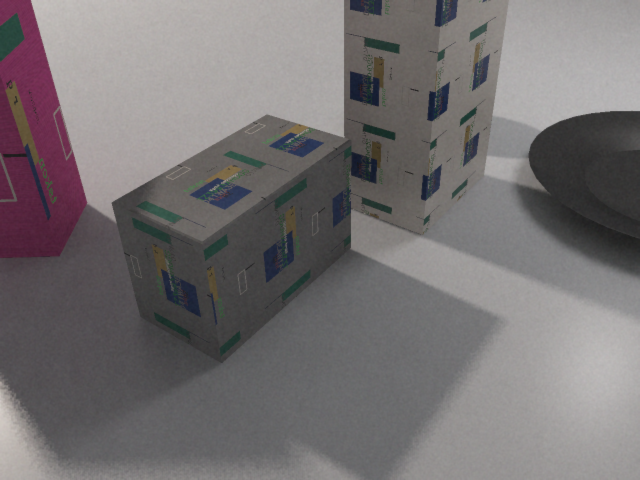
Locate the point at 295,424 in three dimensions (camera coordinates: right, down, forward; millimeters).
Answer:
(-11, 86, 302)

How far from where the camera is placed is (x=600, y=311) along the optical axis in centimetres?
36.0

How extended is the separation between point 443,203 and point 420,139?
63 mm

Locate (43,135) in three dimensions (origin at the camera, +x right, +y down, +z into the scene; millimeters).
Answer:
(-168, -63, 393)

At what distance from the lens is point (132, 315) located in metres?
0.37

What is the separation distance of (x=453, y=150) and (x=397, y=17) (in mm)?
98

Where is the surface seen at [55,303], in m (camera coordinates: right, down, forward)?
(-0.154, 0.037, 0.376)

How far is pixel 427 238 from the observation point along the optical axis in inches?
16.51

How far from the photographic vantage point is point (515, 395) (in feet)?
1.03

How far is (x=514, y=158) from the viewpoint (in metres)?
0.50

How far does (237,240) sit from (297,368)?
0.243 ft

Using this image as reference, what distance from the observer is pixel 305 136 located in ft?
1.22

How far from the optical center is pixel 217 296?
31.1 centimetres

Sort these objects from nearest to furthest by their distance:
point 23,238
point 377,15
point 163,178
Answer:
point 163,178
point 377,15
point 23,238

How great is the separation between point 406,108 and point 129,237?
174 millimetres

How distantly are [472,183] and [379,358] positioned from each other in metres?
0.18

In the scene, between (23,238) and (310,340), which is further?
(23,238)

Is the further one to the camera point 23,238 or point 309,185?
point 23,238

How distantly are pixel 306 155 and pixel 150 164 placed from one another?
20.1 centimetres

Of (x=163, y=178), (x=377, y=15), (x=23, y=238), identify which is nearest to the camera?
(x=163, y=178)

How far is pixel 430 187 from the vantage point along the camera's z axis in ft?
1.33

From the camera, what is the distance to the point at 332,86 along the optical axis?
62.5 cm
